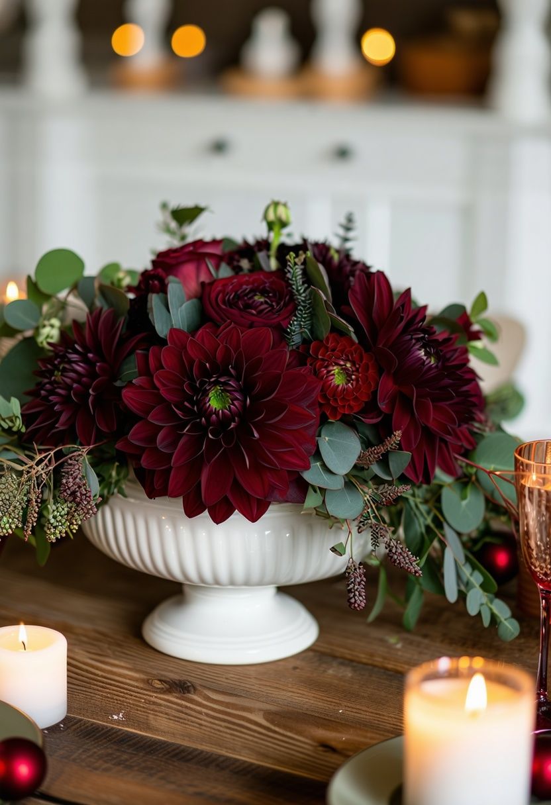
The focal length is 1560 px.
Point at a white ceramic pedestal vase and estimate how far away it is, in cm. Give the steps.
Location: (223, 576)
Opposite edges: (85, 533), (312, 617)
Apparent span = √((312 − 85)² + (617 − 533)²) = 242 px
Real span ≈ 17.2 cm
Depth = focal length × real span ÷ apparent span = 1560 × 17.2 ÷ 242 = 110.9 cm
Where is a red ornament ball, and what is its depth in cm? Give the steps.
Location: (500, 558)
Opposite edges: (495, 533), (504, 584)
Apparent span = √((504 − 495)² + (584 − 533)²) = 52 px
Real span ≈ 3.9 cm
Depth = focal length × real span ÷ apparent span = 1560 × 3.9 ÷ 52 = 117.0 cm
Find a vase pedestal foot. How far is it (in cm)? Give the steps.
Location: (230, 625)
Opposite edges: (144, 625), (317, 626)
Apparent span = √((317 − 144)² + (626 − 625)²) = 173 px
Real span ≈ 12.6 cm
Depth = focal length × real span ÷ apparent span = 1560 × 12.6 ÷ 173 = 113.6 cm
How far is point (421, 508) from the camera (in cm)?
112.3
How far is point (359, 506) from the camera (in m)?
1.053
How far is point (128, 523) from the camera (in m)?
1.105
